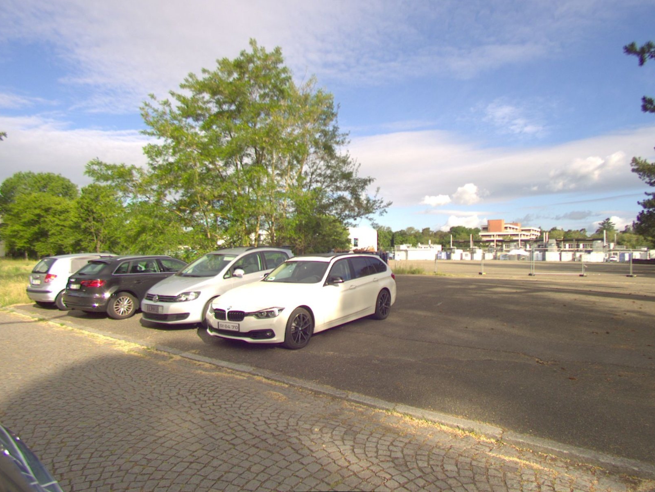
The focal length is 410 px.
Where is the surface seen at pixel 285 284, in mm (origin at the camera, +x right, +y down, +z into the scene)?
(-729, 648, 7148)

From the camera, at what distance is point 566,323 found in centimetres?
793

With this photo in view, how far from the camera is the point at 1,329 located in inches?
345

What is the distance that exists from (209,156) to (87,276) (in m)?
7.70

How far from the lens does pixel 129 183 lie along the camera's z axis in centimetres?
1552

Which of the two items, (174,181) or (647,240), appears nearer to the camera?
(174,181)

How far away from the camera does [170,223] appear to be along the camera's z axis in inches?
602

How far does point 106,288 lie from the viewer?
370 inches

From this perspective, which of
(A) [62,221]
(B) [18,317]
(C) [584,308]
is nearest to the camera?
(C) [584,308]

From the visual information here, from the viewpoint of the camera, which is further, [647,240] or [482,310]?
[647,240]

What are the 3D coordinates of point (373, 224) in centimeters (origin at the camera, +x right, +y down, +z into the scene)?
(228, -103, 1981)

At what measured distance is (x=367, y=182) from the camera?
21148 mm

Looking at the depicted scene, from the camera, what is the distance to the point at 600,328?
7.49 metres

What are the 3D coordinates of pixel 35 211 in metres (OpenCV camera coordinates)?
(-47.45, -5.39, 67.95)

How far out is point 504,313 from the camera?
9.32 meters

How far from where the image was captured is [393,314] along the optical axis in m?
9.46

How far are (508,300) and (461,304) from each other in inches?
57.4

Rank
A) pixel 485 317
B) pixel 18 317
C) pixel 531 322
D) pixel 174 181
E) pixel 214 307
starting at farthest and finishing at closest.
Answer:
pixel 174 181, pixel 18 317, pixel 485 317, pixel 531 322, pixel 214 307

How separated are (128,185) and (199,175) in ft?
9.42

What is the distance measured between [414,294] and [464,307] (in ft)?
9.66

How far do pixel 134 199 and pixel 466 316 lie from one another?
13057mm

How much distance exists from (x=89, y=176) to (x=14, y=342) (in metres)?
9.51

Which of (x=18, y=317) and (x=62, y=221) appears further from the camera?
(x=62, y=221)
